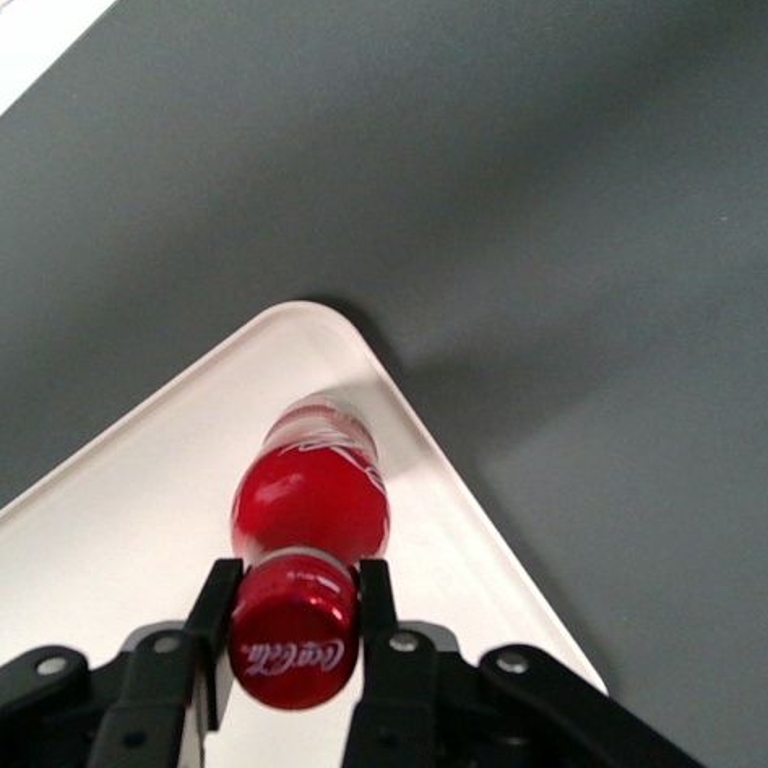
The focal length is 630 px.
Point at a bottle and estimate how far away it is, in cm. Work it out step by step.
Position in the image: (312, 509)
Endpoints: (234, 551), (381, 553)
Span in pixels = sqrt((381 - 234)^2 + (553 - 551)^2) = 147 px
Actual span ≈ 4.0 cm
Distance from the camera = focal length * actual span / span in pixels = 630 * 4.0 / 147 = 17.1 cm
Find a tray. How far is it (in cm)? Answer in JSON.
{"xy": [106, 549], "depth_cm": 32.9}
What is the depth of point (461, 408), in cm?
29.6
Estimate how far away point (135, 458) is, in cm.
32.1
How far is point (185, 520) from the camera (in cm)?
32.0
